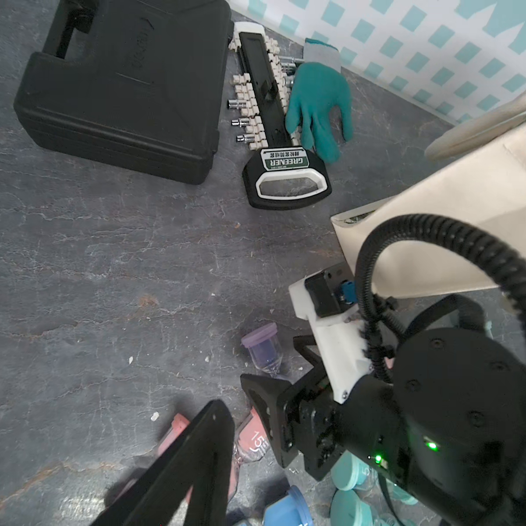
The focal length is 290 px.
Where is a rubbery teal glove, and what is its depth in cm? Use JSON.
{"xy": [319, 88], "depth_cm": 41.3}
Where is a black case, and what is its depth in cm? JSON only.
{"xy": [124, 106], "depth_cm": 29.0}
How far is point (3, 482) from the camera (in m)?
0.238
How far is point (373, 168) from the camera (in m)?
0.477
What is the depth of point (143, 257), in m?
0.336
